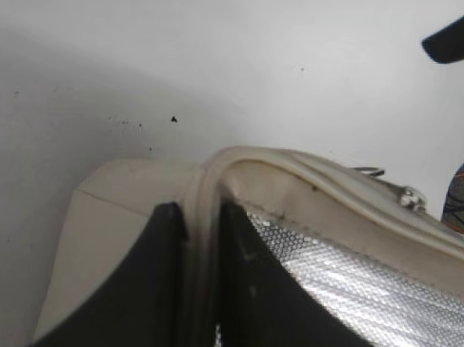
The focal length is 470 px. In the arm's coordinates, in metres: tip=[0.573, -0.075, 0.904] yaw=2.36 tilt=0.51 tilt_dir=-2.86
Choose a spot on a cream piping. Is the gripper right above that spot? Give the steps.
Cream piping: at (205, 221)
Where the gripper would land: (198, 252)
Error right in the image ≈ -0.002 m
Error up in the image ≈ 0.009 m
Image right, in the arm's axes = (cos(yaw), sin(yaw)) = (cos(2.36), sin(2.36)) = (-0.710, 0.704)
Image up, in the arm's axes = (-sin(yaw), cos(yaw)) = (-0.704, -0.710)
Move = error right × image right + error up × image up = -0.002 × (-0.710, 0.704) + 0.009 × (-0.704, -0.710) = (-0.005, -0.008) m
Goal = tip + move = (0.573, -0.075) + (-0.005, -0.008) = (0.568, -0.083) m
Length of the move = √((-0.005)² + (-0.008)²) = 0.009 m
Lined up (within 0.02 m)? 0.009 < 0.02, so yes
